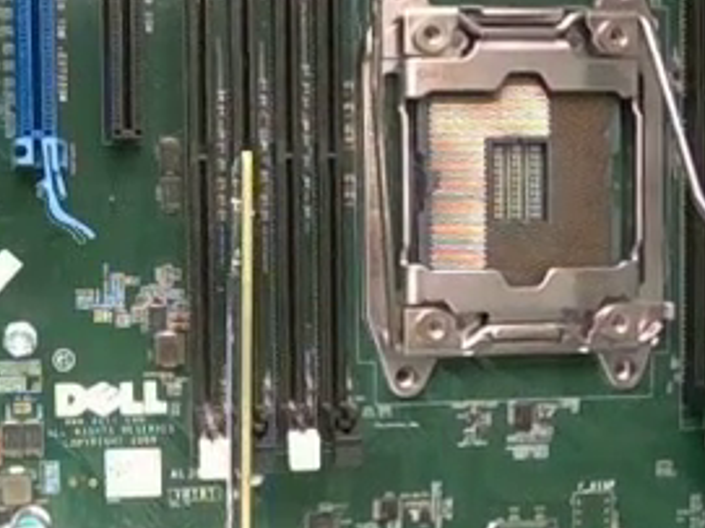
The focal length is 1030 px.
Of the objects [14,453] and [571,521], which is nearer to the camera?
[14,453]

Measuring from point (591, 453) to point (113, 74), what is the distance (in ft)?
0.495

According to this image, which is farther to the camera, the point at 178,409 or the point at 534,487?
the point at 534,487

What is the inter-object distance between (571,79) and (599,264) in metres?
0.046

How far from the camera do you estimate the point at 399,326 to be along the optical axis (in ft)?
0.827

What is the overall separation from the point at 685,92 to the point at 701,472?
0.315 ft

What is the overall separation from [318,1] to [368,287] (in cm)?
6.9

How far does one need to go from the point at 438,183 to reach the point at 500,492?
7.9cm

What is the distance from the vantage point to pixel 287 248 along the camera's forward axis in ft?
0.805

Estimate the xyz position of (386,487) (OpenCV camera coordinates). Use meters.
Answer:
(0.008, 0.055, 0.256)

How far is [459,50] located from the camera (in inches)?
10.04

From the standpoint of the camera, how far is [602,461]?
27.1 centimetres

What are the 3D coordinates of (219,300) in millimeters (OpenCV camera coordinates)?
(-31, 9, 241)

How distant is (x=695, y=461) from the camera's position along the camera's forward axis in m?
0.278

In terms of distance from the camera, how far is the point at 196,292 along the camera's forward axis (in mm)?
240

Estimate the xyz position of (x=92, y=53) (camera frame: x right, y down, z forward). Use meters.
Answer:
(-0.061, -0.050, 0.235)

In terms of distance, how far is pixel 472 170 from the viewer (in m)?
0.257

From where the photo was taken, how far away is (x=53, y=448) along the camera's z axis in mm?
235

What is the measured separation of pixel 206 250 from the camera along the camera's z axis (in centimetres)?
24.1

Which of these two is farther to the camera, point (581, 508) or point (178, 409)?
point (581, 508)
